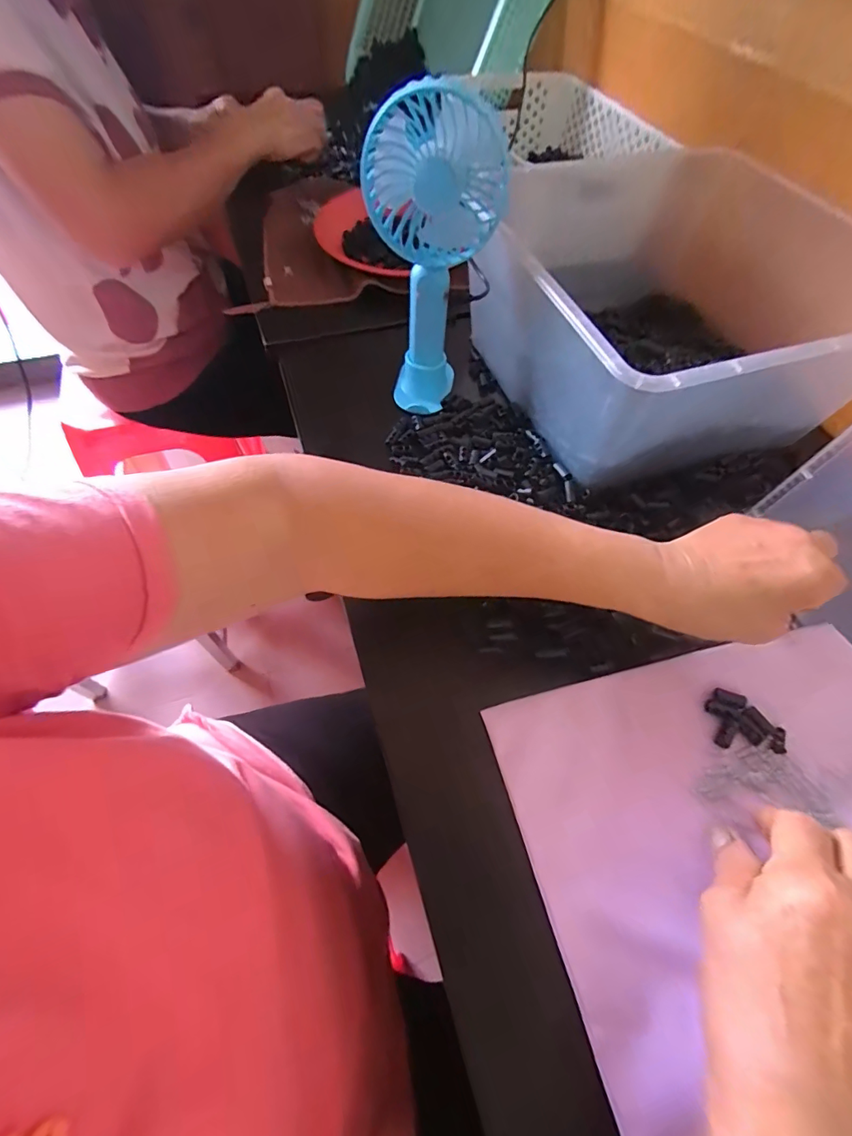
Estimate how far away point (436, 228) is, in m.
0.351
